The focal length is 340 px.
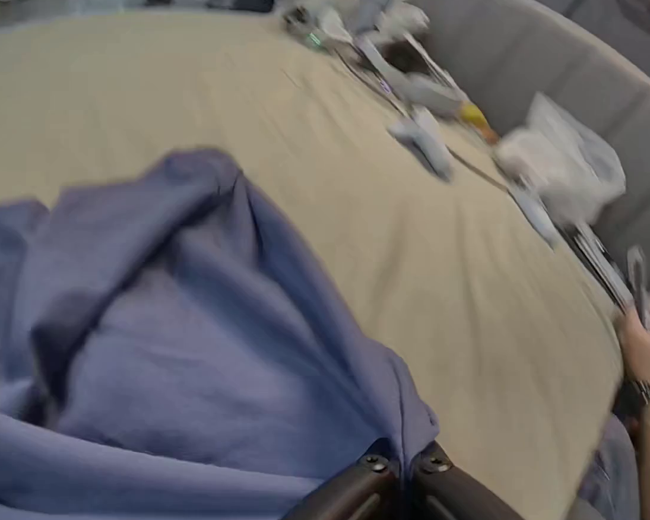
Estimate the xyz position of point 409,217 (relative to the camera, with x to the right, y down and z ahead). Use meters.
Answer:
(0.081, -0.043, 0.321)

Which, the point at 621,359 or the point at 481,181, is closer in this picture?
the point at 621,359

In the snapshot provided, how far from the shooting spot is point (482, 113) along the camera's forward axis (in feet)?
2.337

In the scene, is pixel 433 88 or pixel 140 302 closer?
pixel 140 302

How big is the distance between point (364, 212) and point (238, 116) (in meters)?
0.182

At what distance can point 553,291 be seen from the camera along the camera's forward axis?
0.330 m

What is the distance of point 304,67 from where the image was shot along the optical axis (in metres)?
0.545

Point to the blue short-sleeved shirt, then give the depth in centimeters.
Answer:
(119, 367), 12.7 centimeters

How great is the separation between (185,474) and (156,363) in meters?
0.050

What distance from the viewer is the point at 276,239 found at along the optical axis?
0.188m

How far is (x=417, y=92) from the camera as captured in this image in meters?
0.563

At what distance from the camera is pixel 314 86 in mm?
491

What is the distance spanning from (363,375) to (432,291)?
0.148 m

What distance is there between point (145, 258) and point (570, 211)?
62.8 centimetres

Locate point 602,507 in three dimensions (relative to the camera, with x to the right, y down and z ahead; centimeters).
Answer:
(30.2, 28.6, 21.6)

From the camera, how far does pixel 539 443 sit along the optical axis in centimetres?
18.3

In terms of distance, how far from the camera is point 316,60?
0.606 metres

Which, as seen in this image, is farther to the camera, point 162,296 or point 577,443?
point 577,443
